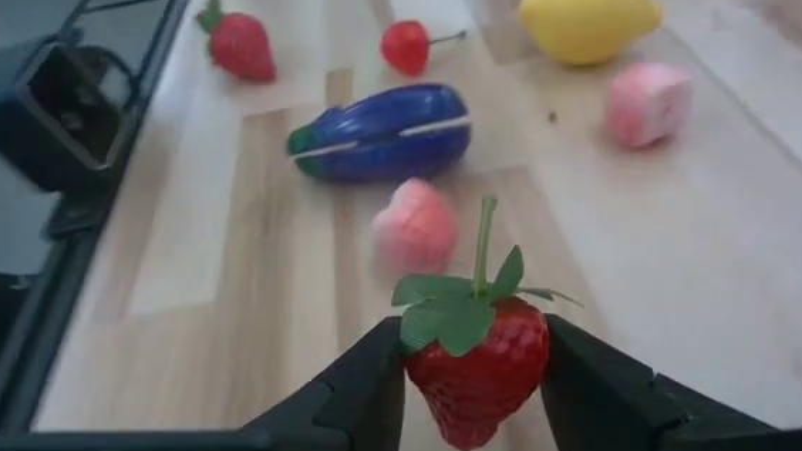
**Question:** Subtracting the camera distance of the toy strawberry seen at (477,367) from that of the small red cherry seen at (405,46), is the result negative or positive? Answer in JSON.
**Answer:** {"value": "positive"}

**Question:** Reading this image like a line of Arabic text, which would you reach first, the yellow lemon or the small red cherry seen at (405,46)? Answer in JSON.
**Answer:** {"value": "the yellow lemon"}

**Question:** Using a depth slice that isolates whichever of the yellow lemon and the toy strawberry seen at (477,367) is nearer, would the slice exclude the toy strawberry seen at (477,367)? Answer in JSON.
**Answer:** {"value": "no"}

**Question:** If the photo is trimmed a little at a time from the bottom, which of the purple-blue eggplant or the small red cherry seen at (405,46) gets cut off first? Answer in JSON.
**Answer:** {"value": "the purple-blue eggplant"}

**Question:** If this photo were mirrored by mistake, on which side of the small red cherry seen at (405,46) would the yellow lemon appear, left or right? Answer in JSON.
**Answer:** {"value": "left"}

